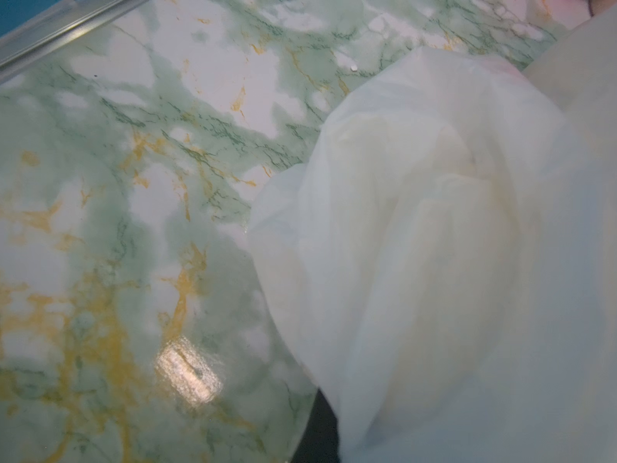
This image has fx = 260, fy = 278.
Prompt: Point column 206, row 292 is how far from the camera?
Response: 15 cm

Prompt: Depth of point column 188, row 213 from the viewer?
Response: 15 cm

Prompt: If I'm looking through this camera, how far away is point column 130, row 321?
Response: 14 cm

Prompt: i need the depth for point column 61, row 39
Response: 16 cm

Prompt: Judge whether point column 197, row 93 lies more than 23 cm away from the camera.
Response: no

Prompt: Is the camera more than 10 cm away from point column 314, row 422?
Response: no

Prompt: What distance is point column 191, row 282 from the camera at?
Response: 15 cm

